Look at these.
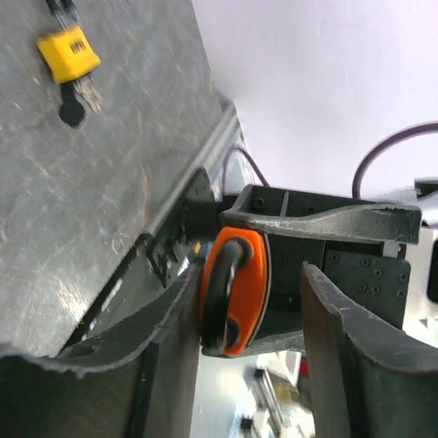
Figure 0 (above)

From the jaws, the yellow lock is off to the left as seen in the photo.
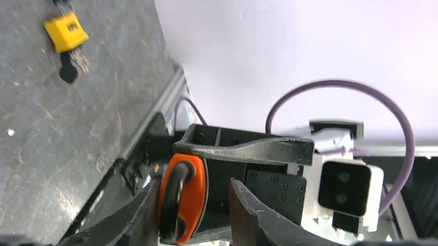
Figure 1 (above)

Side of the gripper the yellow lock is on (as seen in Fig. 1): left
